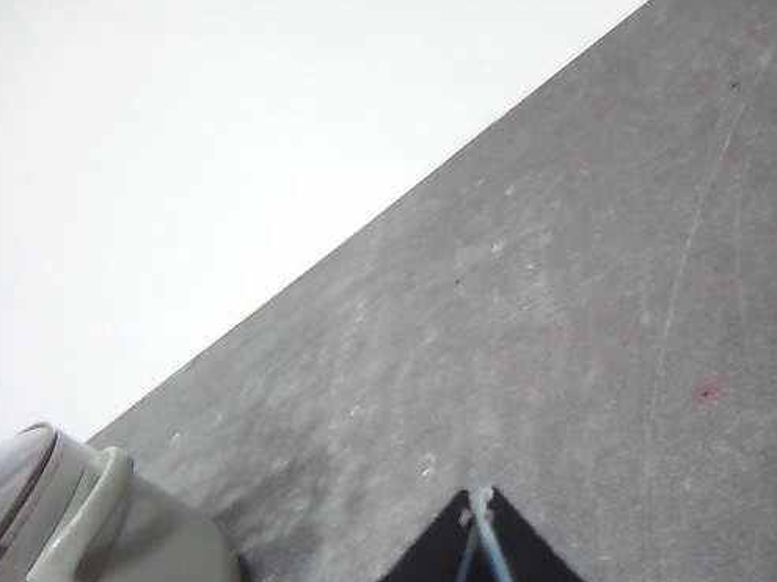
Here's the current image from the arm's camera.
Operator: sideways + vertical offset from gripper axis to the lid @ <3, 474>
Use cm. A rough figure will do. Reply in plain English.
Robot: The in-plane displacement from the gripper axis to the lid @ <3, 474> amounts to 28 cm left and 13 cm down.
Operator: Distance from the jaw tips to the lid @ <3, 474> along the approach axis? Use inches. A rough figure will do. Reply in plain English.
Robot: The fingertips would come level with the lid @ <3, 474> after a forward move of 10 in.
